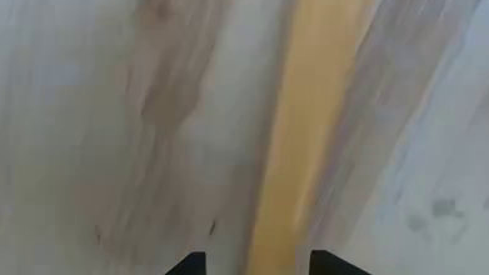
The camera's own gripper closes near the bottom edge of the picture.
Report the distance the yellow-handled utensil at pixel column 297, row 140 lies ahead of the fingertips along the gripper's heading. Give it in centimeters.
Roughly 1.2 centimeters.
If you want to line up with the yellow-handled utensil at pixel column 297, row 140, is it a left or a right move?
Going by the photo, right.
